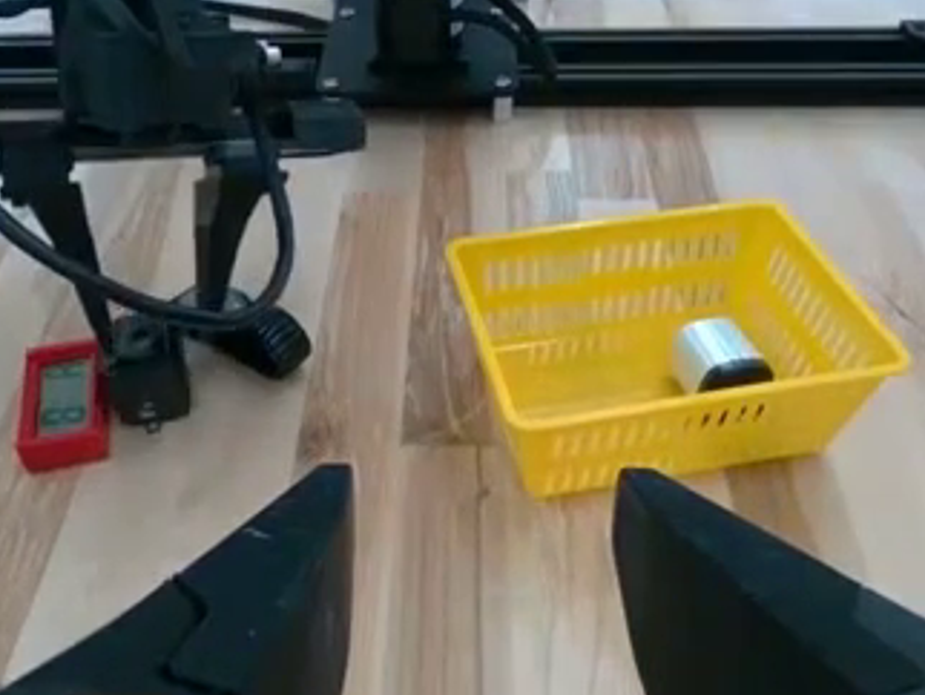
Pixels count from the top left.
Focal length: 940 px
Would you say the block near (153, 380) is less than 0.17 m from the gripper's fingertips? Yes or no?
no
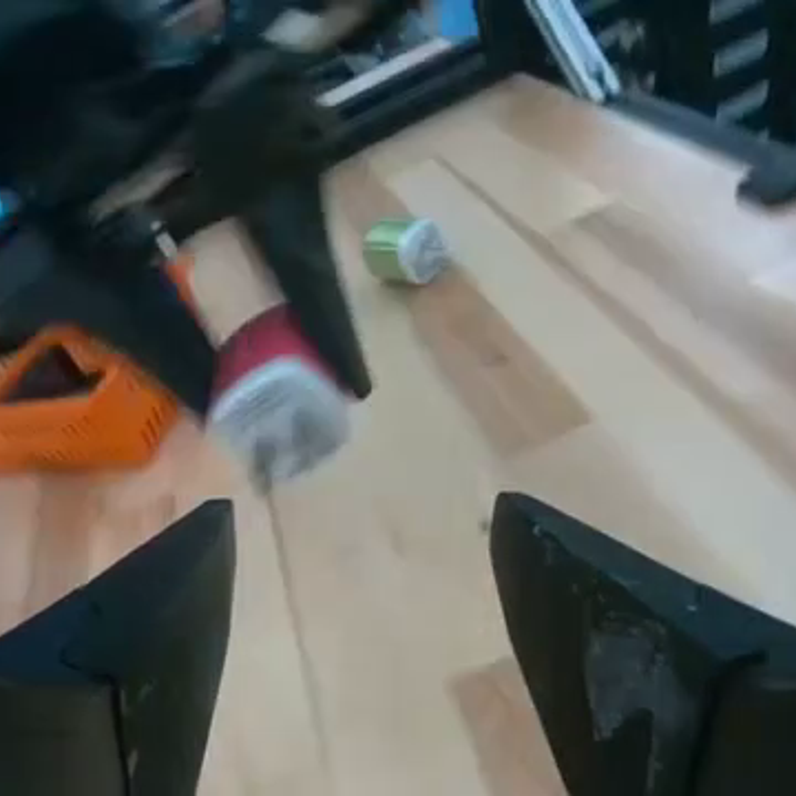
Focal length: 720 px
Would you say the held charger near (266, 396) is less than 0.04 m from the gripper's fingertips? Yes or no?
no
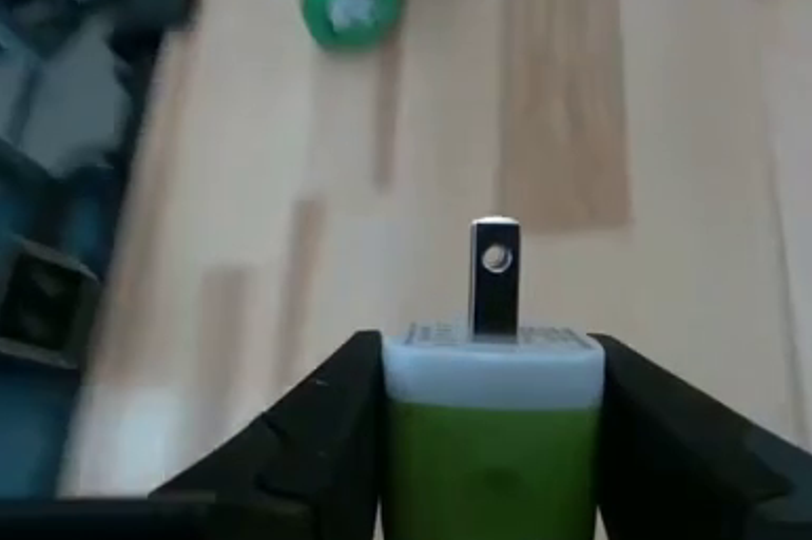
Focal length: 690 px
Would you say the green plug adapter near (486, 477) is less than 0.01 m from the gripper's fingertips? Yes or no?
no
